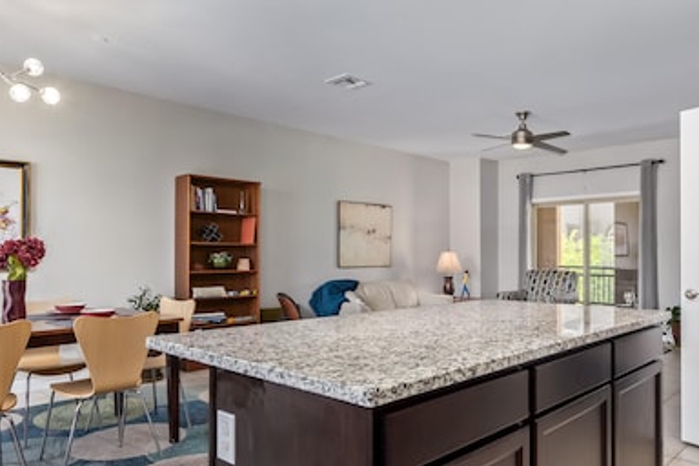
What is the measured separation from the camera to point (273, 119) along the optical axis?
19.8 ft

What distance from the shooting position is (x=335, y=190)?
22.8 ft

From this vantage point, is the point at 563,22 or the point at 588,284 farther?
the point at 588,284

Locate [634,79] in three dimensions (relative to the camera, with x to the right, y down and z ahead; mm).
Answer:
(2376, -1277, 4479)

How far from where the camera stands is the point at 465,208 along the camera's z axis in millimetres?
8472

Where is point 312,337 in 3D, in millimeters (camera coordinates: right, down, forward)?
(-114, 332, 1747)

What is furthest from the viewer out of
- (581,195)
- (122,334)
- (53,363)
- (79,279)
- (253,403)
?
(581,195)

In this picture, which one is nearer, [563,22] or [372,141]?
[563,22]

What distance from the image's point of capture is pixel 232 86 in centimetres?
487

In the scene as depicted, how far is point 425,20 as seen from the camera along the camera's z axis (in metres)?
3.45

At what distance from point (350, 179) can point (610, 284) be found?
3.96 meters

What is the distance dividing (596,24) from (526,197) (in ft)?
16.1

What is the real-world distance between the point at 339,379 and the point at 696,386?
288cm

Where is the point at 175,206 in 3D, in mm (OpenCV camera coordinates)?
(-1659, -251, 5428)

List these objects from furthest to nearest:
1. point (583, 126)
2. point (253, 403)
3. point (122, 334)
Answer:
point (583, 126) > point (122, 334) > point (253, 403)

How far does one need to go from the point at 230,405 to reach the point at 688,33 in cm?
376

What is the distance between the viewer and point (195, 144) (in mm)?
5596

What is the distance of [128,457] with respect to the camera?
10.4 feet

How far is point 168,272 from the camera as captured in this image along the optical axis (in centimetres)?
535

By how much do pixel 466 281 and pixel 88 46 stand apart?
595cm

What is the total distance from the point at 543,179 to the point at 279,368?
24.8ft

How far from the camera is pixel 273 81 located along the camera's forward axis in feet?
15.4

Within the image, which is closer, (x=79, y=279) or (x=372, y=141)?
(x=79, y=279)
